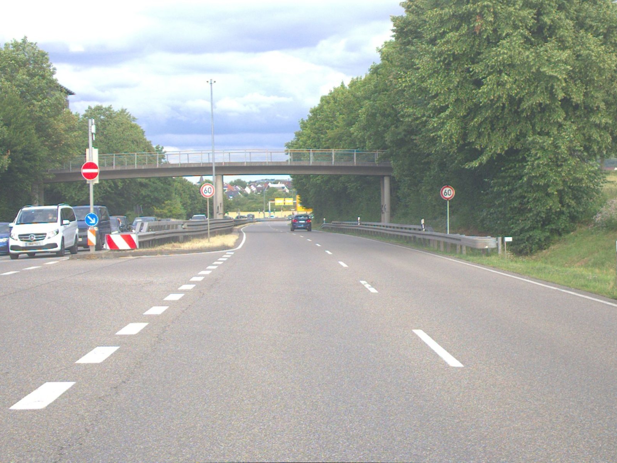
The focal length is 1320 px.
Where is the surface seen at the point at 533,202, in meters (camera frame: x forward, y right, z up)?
(48.66, 8.27, 1.07)

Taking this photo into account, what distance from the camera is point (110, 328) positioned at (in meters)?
17.1

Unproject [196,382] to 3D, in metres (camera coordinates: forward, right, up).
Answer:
(11.63, -0.99, -1.32)

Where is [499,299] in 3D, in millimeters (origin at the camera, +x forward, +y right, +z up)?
(22796, 3298, -1169)

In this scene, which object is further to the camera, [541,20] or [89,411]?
[541,20]

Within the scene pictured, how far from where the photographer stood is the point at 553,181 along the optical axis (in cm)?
4641

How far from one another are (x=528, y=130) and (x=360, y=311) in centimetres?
2832

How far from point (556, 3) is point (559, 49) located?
225 cm

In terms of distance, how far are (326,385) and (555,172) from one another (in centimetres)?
3577

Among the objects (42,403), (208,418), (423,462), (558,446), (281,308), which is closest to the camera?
(423,462)

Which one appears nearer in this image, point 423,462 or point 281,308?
point 423,462

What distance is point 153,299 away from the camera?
2244 centimetres

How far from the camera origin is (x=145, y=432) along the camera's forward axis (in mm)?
8953

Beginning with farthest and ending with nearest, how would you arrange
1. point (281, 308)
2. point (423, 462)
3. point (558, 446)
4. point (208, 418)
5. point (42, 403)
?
point (281, 308) > point (42, 403) > point (208, 418) > point (558, 446) > point (423, 462)

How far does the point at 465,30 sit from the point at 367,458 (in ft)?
135

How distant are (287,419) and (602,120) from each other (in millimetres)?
39213

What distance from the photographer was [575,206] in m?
46.7

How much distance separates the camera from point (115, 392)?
36.3 ft

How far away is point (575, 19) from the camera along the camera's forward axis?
48.2 m

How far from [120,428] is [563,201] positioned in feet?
128

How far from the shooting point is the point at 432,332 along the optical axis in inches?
661

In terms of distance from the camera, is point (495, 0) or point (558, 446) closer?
point (558, 446)

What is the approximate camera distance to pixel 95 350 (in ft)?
47.2
